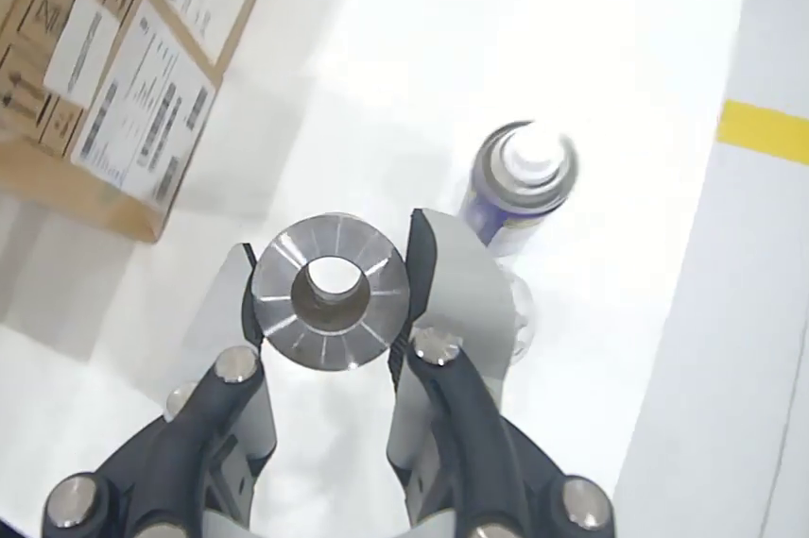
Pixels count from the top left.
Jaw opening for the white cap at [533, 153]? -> 2.4 cm
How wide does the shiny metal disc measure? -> 3.7 cm
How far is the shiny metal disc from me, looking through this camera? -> 10.8 cm
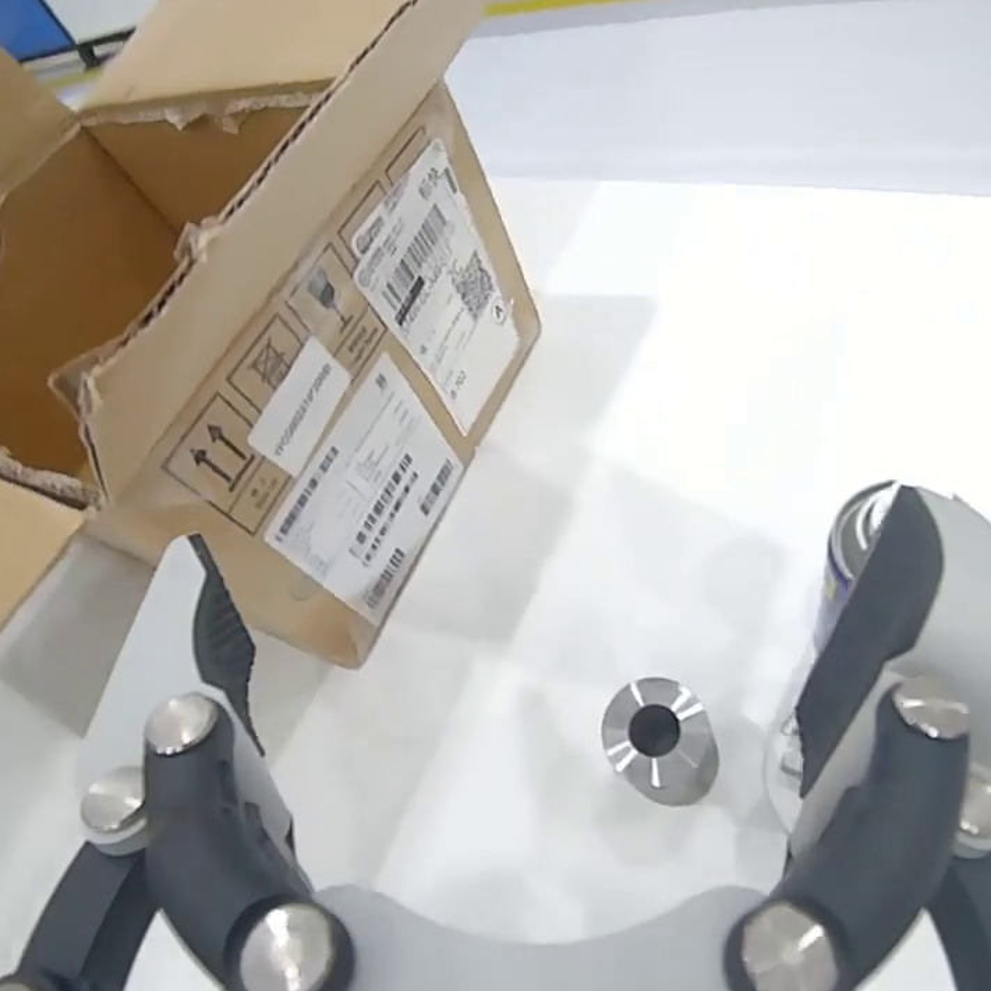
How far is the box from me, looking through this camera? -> 20.6 cm
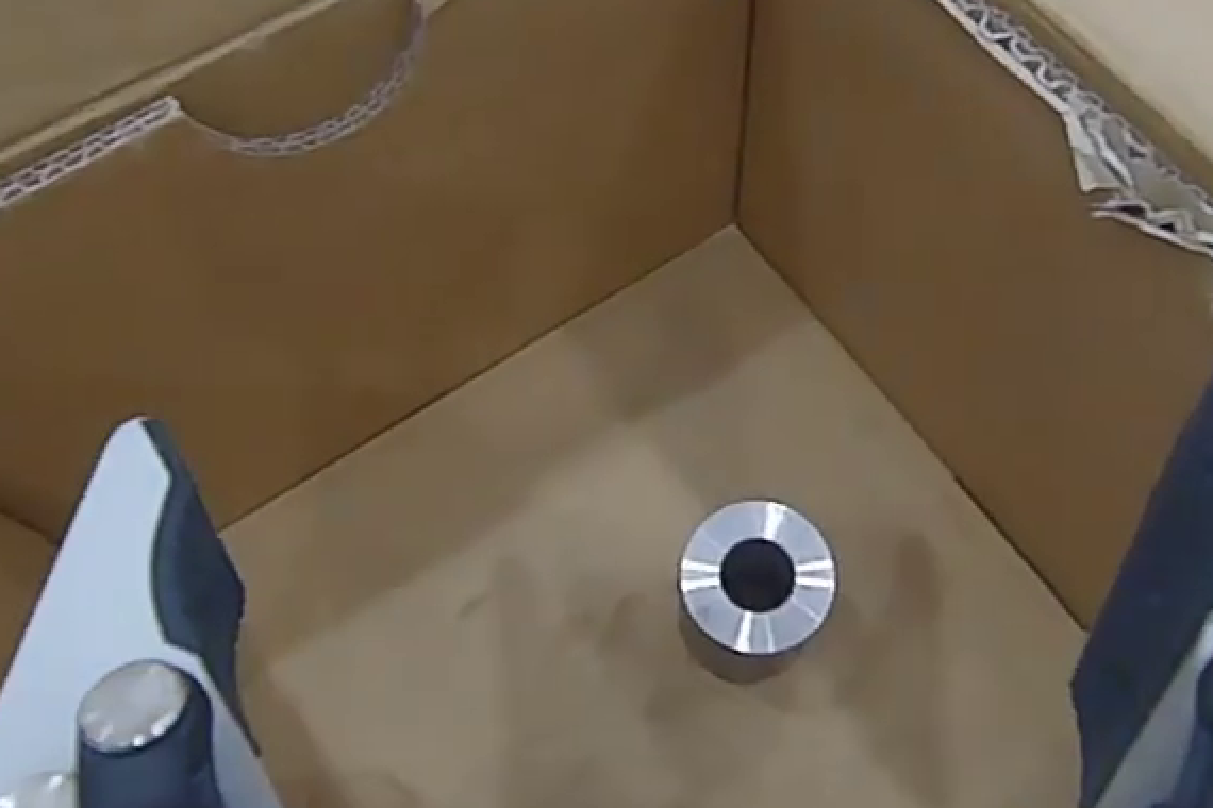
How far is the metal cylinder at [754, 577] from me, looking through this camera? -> 25.8 cm
